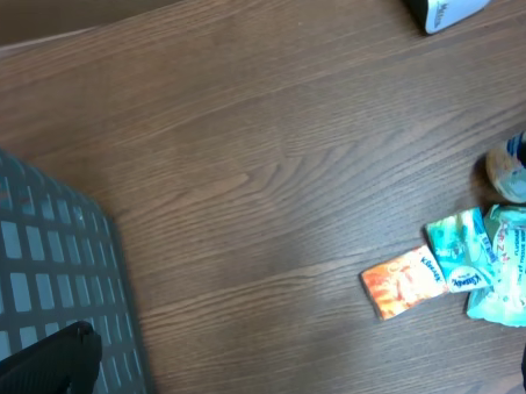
the grey basket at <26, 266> side relative to gripper (left/right)	left
gripper tip distance to the packet at <509, 303>	347 millimetres
lateral correction for the bottle at <519, 184>	right
